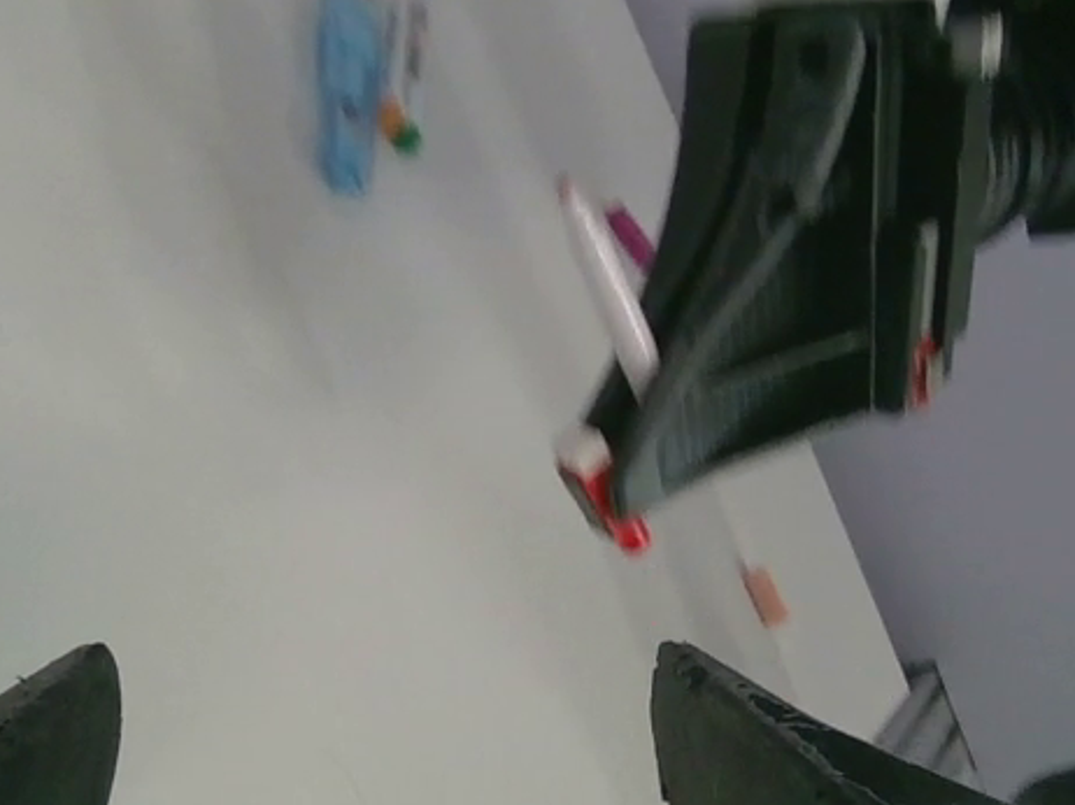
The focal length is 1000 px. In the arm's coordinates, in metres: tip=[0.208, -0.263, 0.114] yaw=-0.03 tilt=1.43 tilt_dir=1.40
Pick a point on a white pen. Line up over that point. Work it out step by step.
White pen: at (620, 312)
Going straight down, the gripper lands at: (31, 798)
Error right in the picture ≈ 0.066 m
Error up in the picture ≈ 0.105 m
Picture right, in the arm's axes = (cos(yaw), sin(yaw)) = (cos(-0.03), sin(-0.03)) = (1.000, -0.030)
Picture up, in the arm's axes = (-sin(yaw), cos(yaw)) = (0.030, 1.000)
Move = error right × picture right + error up × picture up = 0.066 × (1.000, -0.030) + 0.105 × (0.030, 1.000) = (0.069, 0.103) m
New position = tip + move = (0.208, -0.263) + (0.069, 0.103) = (0.277, -0.160) m
Length of the move = √(0.069² + 0.103²) = 0.124 m
Lined up already (within 0.02 m)? 0.124 ≥ 0.02, so no
